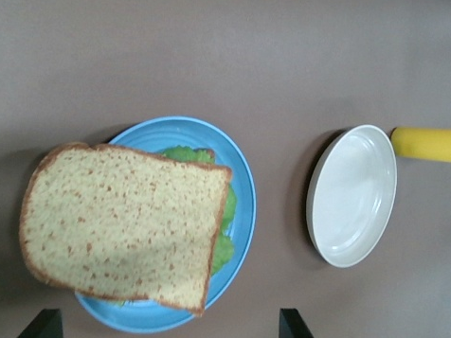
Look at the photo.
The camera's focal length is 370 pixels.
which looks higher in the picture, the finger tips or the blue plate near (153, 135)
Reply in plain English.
In the picture, the blue plate near (153, 135) appears higher than the finger tips.
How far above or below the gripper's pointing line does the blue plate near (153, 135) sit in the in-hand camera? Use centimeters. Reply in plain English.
In the gripper's frame, the blue plate's up/down displacement from the approach line is 8 centimeters up.
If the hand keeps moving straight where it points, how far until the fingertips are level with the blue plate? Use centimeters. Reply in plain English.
Projected onto the approach axis, the distance from the fingertips to the blue plate comes to 17 centimeters.
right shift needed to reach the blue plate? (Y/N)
N
